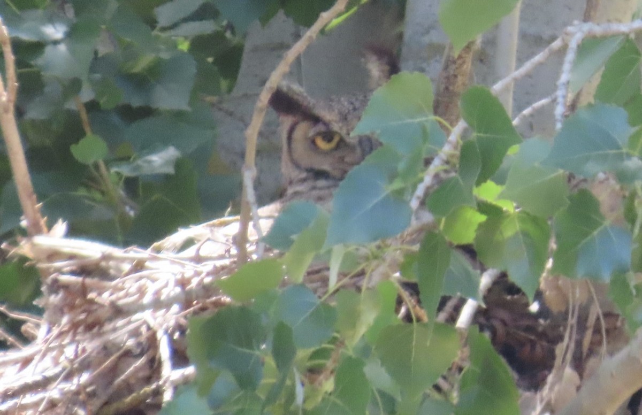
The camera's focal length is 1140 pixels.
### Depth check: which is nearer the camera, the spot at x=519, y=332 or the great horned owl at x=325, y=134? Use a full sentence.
Of the spot at x=519, y=332 and the great horned owl at x=325, y=134, the camera is closer to the spot at x=519, y=332.

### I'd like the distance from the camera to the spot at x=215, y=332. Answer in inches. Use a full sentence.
The depth of the spot at x=215, y=332 is 26.4 in.

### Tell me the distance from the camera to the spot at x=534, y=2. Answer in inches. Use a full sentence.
Looking through the camera, the spot at x=534, y=2 is about 50.7 in away.

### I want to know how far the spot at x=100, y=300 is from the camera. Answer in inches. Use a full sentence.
The spot at x=100, y=300 is at a depth of 36.5 in.

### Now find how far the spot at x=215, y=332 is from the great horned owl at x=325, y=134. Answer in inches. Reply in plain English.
Straight-line distance, the great horned owl at x=325, y=134 to the spot at x=215, y=332: 22.3 in.

